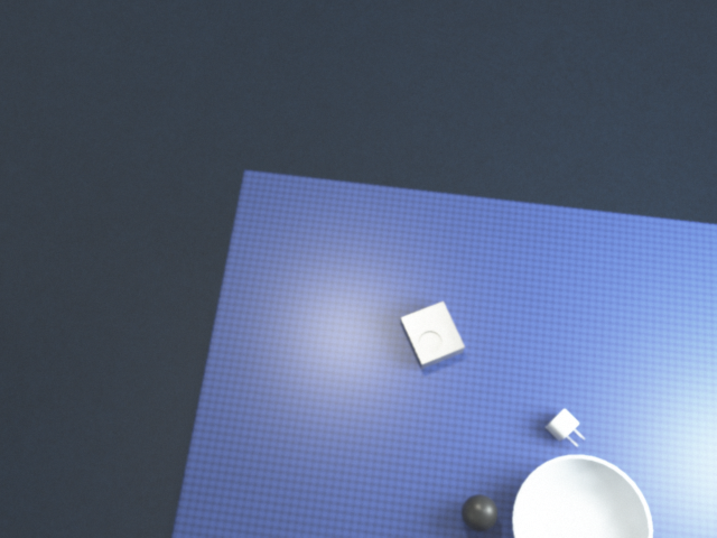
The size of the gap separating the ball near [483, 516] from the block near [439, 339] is 0.171 m.
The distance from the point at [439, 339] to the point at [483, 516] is 0.227 m.
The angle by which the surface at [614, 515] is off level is 35 degrees.
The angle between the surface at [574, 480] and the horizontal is 40 degrees.
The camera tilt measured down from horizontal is 68 degrees.
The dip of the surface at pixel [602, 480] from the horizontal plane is 49 degrees.
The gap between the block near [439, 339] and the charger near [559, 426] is 0.139 m.
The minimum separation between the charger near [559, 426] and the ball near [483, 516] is 0.116 m.
